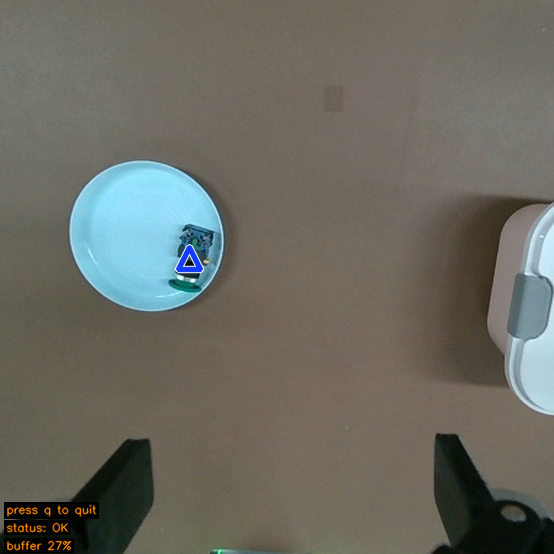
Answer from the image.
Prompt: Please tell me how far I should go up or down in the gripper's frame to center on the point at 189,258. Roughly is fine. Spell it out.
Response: three centimetres up

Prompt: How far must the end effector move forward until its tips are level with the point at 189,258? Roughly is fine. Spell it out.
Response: forty-two centimetres

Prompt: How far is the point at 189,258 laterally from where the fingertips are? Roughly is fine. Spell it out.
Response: sixteen centimetres to the left

